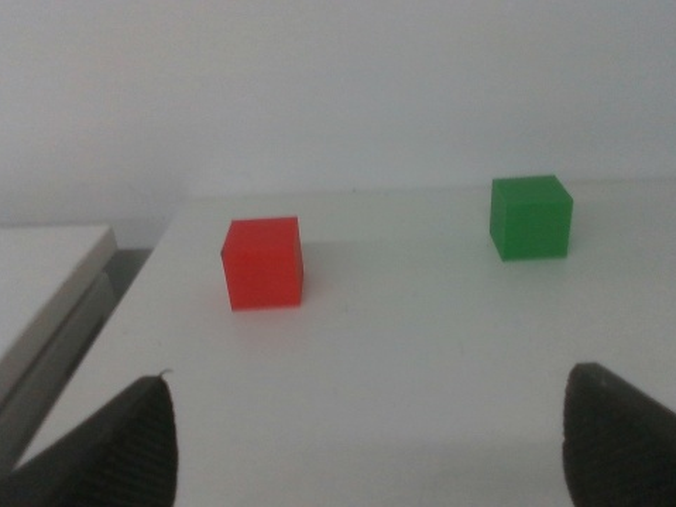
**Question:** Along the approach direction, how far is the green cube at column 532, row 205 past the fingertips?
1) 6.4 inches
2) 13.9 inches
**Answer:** 2)

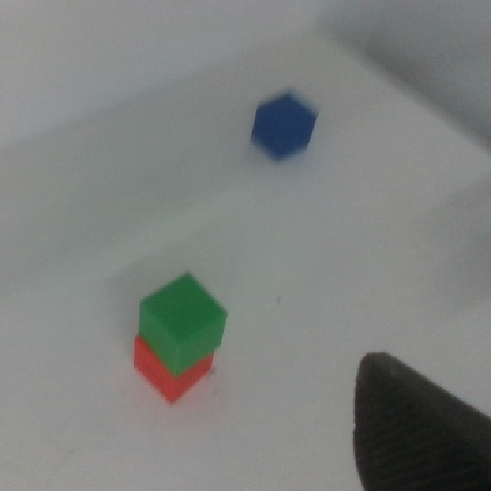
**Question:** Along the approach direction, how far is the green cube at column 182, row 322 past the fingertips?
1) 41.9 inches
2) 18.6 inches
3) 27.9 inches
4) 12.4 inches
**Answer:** 4)

